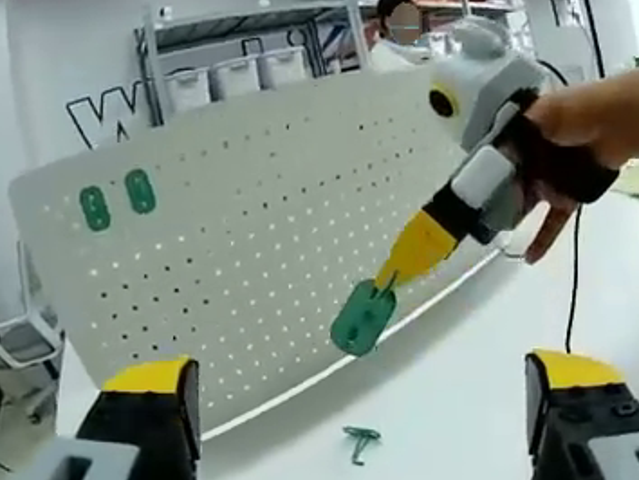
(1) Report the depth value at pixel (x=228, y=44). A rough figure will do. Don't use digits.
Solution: two hundred sixty-one centimetres
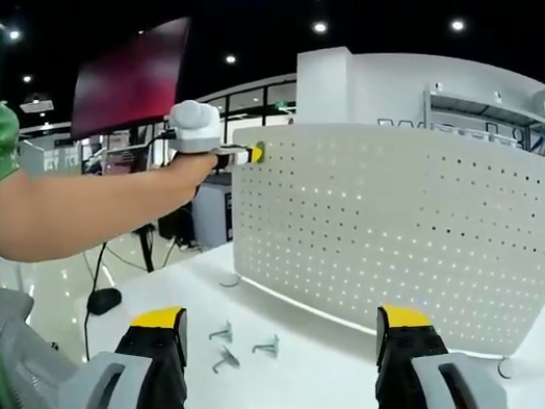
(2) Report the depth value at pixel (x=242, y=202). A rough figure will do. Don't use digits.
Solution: fifty centimetres
